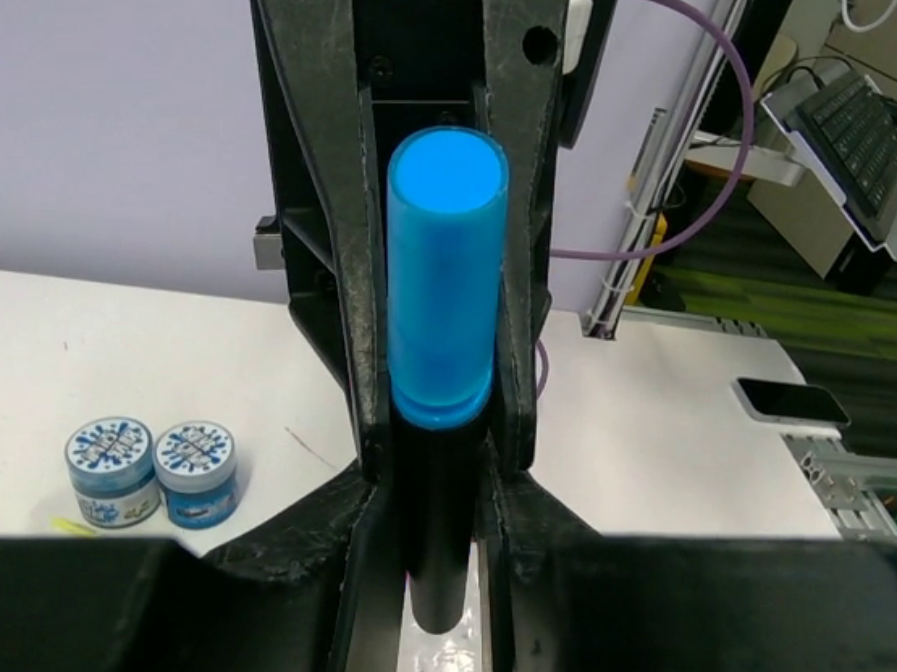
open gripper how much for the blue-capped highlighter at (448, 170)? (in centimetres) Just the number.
1.5
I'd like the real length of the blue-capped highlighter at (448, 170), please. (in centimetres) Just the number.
4.5
